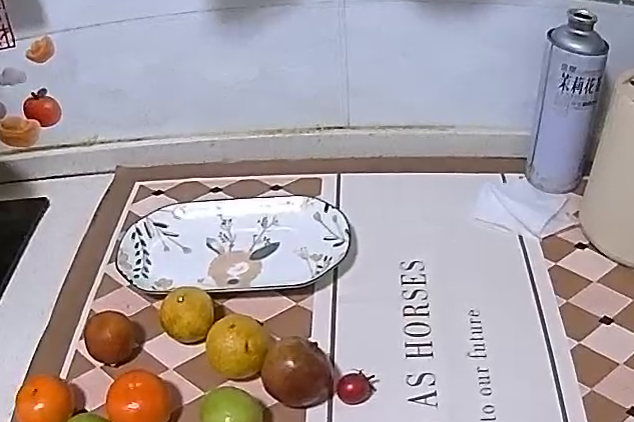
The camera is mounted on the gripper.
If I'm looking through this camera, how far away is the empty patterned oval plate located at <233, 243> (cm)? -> 75.0 cm
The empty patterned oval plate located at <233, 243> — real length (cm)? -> 29.2 cm
